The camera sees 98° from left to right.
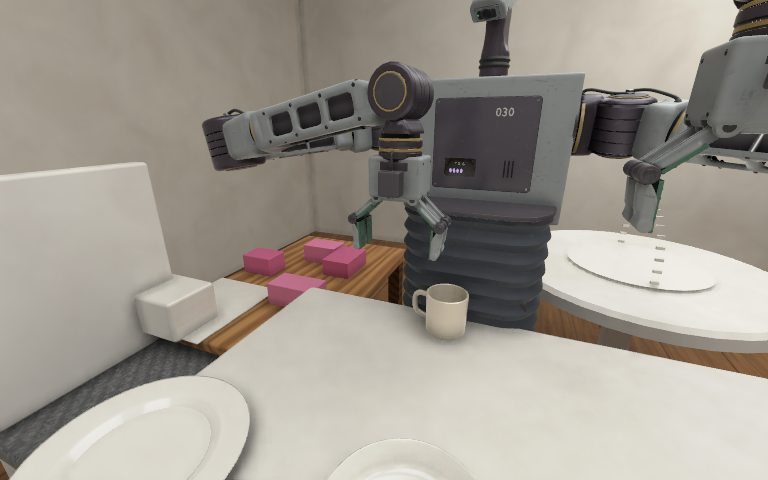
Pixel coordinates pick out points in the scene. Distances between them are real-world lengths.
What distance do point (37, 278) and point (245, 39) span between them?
96.23 inches

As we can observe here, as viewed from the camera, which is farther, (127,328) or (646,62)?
(646,62)

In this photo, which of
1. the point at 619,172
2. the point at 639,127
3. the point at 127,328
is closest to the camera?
the point at 639,127

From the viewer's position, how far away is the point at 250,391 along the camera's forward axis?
0.539 m

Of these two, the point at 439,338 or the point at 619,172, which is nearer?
the point at 439,338

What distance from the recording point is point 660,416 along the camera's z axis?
0.493 meters

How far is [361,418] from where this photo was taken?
1.608ft

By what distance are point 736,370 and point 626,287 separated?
1144mm

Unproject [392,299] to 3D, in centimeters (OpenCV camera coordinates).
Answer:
(4.4, 31.0, 175.1)

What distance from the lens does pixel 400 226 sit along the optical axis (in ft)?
11.128

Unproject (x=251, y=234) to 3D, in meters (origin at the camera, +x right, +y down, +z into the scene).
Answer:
(-1.140, -0.047, 2.894)

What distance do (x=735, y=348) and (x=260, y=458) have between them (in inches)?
47.79

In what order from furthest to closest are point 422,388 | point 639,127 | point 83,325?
point 83,325, point 639,127, point 422,388

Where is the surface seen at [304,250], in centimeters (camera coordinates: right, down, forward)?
(-36.6, 4.8, 154.9)

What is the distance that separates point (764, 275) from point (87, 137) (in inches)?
120.05

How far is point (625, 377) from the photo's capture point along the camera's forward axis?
569 millimetres

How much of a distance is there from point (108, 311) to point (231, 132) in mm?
692

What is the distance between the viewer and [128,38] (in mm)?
1842

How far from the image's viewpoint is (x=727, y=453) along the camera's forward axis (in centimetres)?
43.8

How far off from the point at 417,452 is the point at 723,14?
3.176 m

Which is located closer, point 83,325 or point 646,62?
point 83,325

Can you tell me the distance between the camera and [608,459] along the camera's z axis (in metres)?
0.430

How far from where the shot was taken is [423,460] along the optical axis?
39.8 cm
